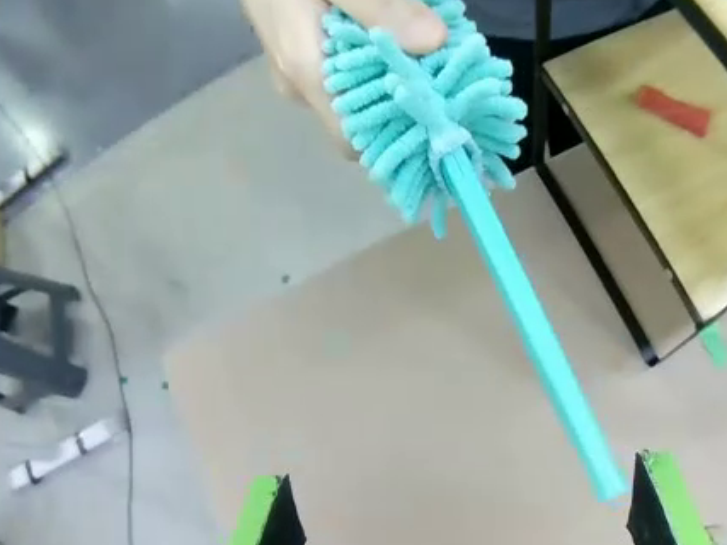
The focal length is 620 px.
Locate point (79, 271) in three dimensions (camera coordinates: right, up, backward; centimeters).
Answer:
(-87.8, 0.8, -177.6)

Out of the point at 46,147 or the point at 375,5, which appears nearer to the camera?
the point at 375,5

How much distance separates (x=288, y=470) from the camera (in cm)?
51.3

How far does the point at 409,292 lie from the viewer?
0.534m

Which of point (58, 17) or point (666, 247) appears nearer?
point (666, 247)

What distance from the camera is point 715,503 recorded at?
414mm

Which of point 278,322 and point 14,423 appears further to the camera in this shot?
point 14,423

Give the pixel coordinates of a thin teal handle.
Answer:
[533, 319]

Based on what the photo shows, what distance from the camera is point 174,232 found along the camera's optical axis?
5.628 ft

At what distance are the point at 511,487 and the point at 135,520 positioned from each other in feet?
4.353

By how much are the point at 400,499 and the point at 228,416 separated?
0.565 feet

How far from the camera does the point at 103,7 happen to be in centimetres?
212.5

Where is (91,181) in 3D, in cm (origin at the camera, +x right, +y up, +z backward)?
(-88.9, 29.8, -187.3)

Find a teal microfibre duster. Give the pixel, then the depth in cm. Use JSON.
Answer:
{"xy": [414, 99], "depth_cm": 24.1}

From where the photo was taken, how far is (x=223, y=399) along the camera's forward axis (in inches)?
21.55

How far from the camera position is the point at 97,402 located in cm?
161.3

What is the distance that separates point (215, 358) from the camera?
1.844 ft

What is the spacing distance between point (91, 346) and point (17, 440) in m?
0.397

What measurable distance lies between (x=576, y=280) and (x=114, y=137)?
5.818 feet
